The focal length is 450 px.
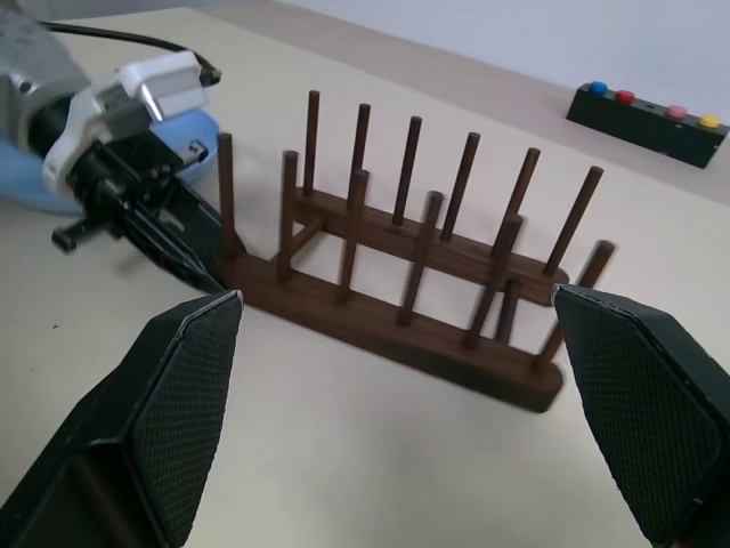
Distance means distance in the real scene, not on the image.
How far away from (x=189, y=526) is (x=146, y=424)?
0.023m

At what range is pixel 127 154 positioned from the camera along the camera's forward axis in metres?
0.258

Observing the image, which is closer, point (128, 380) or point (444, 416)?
point (128, 380)

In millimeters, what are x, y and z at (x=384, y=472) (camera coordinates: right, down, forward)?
(12, 94, 212)

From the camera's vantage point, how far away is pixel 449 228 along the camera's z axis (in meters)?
0.335

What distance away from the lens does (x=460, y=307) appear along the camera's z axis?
0.996ft

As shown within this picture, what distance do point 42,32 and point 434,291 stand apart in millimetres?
288

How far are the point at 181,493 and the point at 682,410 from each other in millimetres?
75

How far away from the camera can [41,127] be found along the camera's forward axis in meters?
0.254

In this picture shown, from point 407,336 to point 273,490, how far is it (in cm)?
10.8

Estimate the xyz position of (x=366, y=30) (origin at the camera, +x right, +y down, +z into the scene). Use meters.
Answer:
(0.014, -0.437, 0.809)

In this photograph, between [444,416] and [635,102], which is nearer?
[444,416]

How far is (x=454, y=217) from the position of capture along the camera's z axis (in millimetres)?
335

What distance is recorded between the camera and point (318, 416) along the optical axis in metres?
0.232

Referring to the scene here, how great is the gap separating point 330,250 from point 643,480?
27.8 centimetres

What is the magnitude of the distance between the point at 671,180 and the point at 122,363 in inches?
22.67

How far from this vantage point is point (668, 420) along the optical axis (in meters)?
0.066

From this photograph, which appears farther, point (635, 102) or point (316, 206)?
point (635, 102)

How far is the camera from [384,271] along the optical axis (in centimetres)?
32.7

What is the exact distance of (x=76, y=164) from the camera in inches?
9.90

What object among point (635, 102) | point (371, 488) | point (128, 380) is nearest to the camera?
point (128, 380)

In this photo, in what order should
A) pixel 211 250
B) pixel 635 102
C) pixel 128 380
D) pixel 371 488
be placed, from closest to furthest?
1. pixel 128 380
2. pixel 371 488
3. pixel 211 250
4. pixel 635 102

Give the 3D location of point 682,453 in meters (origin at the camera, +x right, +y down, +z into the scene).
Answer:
(0.046, 0.026, 0.063)
